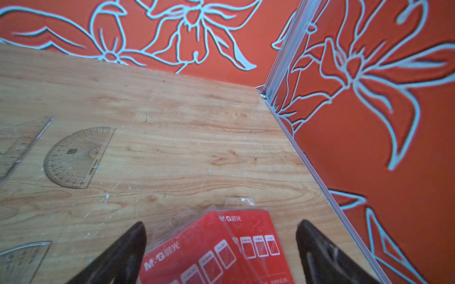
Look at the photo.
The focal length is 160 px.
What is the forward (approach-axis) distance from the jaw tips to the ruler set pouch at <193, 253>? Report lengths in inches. 0.9 inches
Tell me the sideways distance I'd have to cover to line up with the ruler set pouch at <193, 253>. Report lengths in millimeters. left: 27 millimeters
